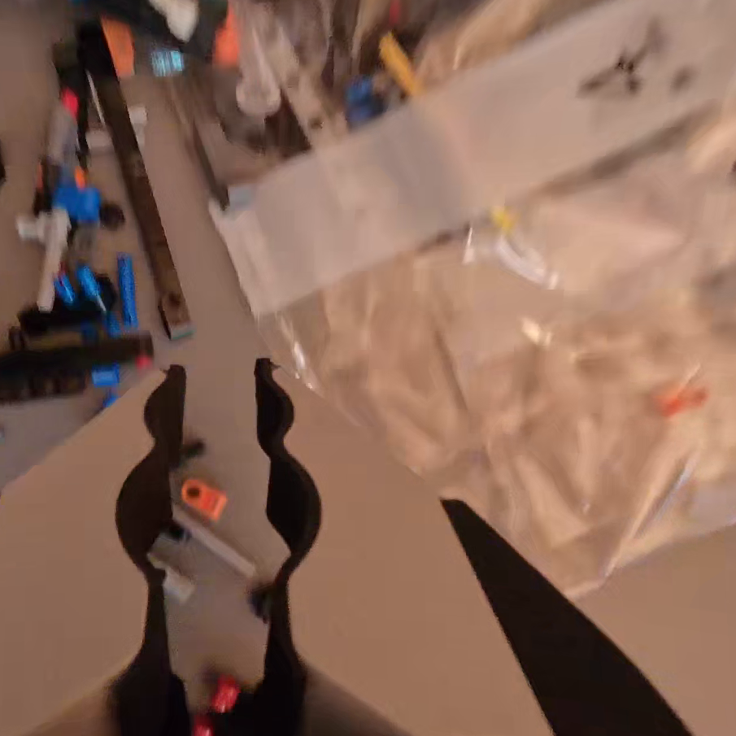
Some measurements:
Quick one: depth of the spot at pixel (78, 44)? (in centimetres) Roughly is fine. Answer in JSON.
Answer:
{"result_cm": 21}
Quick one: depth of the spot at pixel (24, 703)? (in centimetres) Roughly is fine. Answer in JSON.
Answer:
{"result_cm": 6}
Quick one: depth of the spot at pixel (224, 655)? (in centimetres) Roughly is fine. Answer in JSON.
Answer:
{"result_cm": 20}
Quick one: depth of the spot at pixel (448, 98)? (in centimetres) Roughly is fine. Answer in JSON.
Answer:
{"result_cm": 22}
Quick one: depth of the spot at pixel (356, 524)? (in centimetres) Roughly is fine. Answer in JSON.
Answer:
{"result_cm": 9}
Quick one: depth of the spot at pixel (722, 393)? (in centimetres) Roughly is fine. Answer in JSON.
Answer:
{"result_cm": 24}
